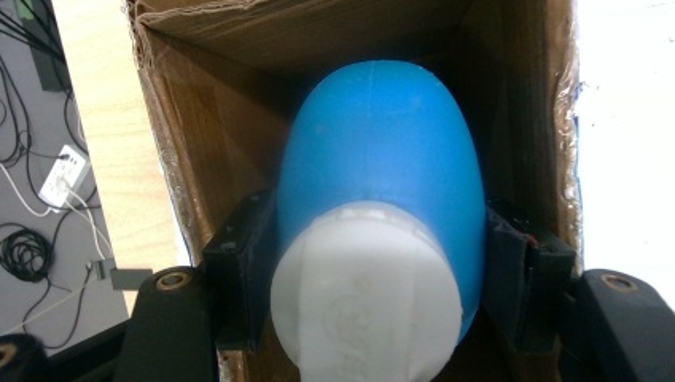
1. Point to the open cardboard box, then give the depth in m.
(199, 120), 0.10 m
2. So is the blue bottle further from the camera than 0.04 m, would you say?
Yes.
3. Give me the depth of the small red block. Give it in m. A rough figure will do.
Not in the image.
